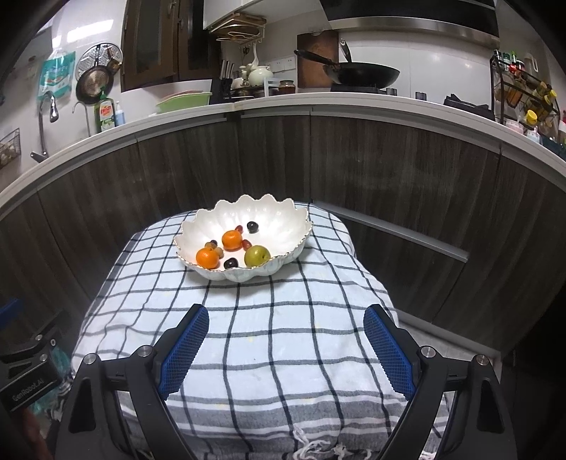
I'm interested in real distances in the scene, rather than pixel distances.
The spot at pixel (345, 342) and the spot at pixel (192, 213): distance? No need to be exact.
Answer:
around 58 cm
camera to the spot at pixel (444, 171) distance pls
No need to be exact.
Answer:
around 45 cm
Need depth of the spot at pixel (192, 213) from the camera. No need to be exact.
Answer:
around 64 cm
depth of the spot at pixel (277, 399)
No need to be exact.
Answer:
around 21 cm
How much distance separates the camera from the spot at pixel (342, 101)? No need to be exact.
Answer:
around 51 cm
In this picture, how far from the camera is the spot at pixel (345, 342)? No need to be exact.
Answer:
around 27 cm
The spot at pixel (109, 246) is how far from the camera? No need to be exact.
Answer:
around 59 cm
